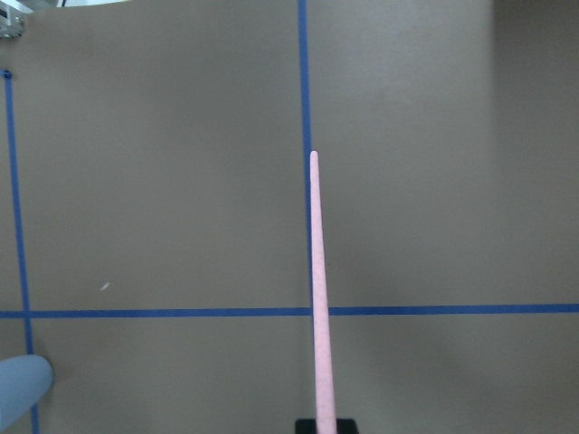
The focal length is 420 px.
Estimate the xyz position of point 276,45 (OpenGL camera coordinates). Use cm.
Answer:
(-1.7, 20.3, -49.9)

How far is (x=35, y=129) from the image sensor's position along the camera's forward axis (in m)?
0.557

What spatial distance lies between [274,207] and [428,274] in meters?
0.195

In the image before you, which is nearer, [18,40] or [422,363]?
[422,363]

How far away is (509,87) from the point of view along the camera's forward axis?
0.459 m

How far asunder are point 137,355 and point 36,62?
409 millimetres

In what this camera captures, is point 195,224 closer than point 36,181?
Yes

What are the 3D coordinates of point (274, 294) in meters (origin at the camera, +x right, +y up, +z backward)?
(-0.020, -0.096, -0.511)

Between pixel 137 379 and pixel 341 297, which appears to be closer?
pixel 341 297

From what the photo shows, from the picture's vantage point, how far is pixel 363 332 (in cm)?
49.5

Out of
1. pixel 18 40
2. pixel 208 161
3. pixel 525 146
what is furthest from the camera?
pixel 18 40

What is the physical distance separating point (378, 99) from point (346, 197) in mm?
118

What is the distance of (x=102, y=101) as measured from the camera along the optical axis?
1.764ft

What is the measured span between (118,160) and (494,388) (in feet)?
1.735

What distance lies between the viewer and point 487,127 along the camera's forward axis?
46.4cm

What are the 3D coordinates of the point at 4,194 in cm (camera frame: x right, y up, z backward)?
(-39.0, 2.8, -56.8)

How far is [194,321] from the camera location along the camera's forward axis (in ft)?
1.737

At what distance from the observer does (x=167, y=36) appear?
20.49 inches

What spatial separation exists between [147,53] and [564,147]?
0.500 metres

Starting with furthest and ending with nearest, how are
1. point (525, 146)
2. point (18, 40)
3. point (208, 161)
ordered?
point (18, 40) → point (208, 161) → point (525, 146)

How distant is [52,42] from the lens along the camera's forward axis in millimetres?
546

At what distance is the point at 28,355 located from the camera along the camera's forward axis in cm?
54.6

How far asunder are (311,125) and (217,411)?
1.233 feet
